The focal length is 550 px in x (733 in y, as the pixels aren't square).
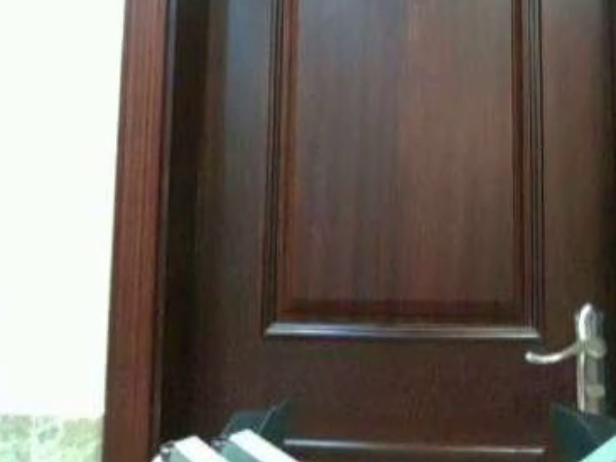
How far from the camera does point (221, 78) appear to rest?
96.8 cm

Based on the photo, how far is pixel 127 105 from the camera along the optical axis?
34.51 inches

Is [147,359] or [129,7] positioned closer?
[147,359]

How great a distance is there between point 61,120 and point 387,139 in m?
0.511

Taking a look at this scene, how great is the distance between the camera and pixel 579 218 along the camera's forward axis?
2.652 ft

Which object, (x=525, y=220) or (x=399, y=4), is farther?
(x=399, y=4)

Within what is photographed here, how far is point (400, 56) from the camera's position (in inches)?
35.59

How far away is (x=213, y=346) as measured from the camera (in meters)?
0.923

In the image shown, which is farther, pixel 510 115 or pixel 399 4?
pixel 399 4

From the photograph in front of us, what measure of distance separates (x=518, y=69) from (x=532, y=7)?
8.3 cm

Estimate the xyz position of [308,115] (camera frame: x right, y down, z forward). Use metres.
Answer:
(0.005, -0.145, 0.930)

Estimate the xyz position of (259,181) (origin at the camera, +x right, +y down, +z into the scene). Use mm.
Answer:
(-76, -62, 935)

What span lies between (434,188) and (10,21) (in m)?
0.708

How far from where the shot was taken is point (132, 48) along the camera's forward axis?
88.5 centimetres

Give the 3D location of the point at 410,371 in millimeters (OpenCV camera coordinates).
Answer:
(164, 166, 849)

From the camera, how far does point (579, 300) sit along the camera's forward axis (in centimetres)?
79.6

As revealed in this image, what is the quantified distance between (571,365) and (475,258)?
19.2cm

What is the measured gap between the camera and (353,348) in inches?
34.38

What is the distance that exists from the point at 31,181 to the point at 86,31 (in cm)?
19.6

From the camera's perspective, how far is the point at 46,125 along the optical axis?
929 millimetres

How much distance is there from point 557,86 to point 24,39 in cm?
85.6
